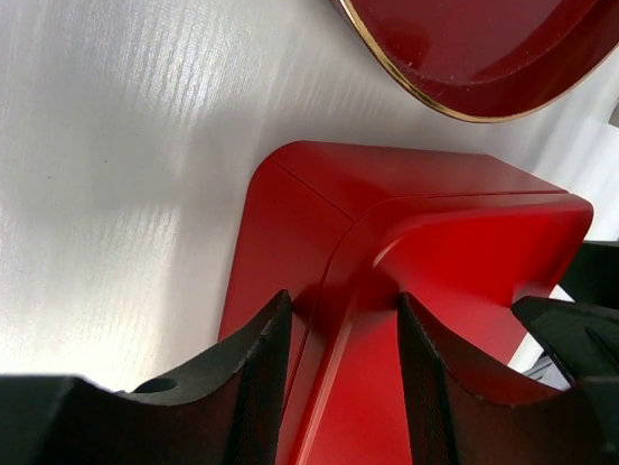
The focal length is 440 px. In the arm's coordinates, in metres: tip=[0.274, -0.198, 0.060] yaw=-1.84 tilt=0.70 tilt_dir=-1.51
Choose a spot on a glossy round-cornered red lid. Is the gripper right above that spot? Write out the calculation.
Glossy round-cornered red lid: pixel (486, 47)
Where the gripper would land: (341, 300)
Gap right in the image ≈ 0.124 m
Gap up in the image ≈ 0.054 m
Image right, in the arm's axes = (cos(yaw), sin(yaw)) = (cos(-1.84), sin(-1.84)) = (-0.266, -0.964)
Image up, in the arm's axes = (-sin(yaw), cos(yaw)) = (0.964, -0.266)
Move = gap right × image right + gap up × image up = 0.124 × (-0.266, -0.964) + 0.054 × (0.964, -0.266) = (0.019, -0.134) m
New position = tip + move = (0.274, -0.198) + (0.019, -0.134) = (0.293, -0.332) m
Length of the move = √(0.019² + (-0.134)²) = 0.135 m
Lined up (within 0.02 m)? 0.135 ≥ 0.02, so no
